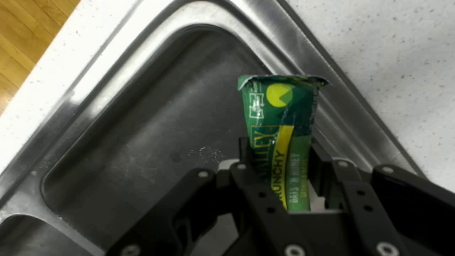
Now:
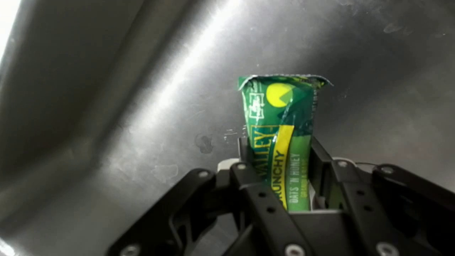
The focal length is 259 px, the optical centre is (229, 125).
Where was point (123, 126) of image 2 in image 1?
[123, 143]
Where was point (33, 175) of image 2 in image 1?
[69, 173]
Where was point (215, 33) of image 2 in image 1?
[188, 98]
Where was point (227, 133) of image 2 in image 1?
[191, 151]
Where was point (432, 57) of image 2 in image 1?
hidden
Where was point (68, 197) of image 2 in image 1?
[86, 187]
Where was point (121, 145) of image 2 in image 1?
[120, 154]
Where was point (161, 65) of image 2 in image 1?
[154, 111]
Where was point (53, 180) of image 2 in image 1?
[78, 176]
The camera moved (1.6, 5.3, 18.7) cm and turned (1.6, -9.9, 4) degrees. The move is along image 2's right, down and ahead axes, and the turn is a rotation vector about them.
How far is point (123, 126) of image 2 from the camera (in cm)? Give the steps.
Same point in image 1: (123, 143)
Lens distortion: small
With the camera's turn undone = (123, 143) rotated by (-1.6, 9.9, -4) degrees = (174, 155)
Disparity in x = 174 - 123 = 51 px
Pixels from centre = 174 - 229 = -55 px
Depth = (focal length * move right - pixels from centre * move ahead) / disparity = (259 * 1.6 - (-55) * 18.7) / 51 = (414.4 - (-1028.5)) / 51 = 1442.9 / 51 = 28.3 cm
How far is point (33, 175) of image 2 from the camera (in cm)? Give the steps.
Same point in image 1: (69, 173)
Lens distortion: small
With the camera's turn undone = (69, 173) rotated by (-1.6, 9.9, -4) degrees = (128, 185)
Disparity in x = 128 - 33 = 95 px
Pixels from centre = 128 - 229 = -101 px
Depth = (focal length * move right - pixels from centre * move ahead) / disparity = (259 * 1.6 - (-101) * 18.7) / 95 = (414.4 - (-1888.7)) / 95 = 2303.1 / 95 = 24.2 cm
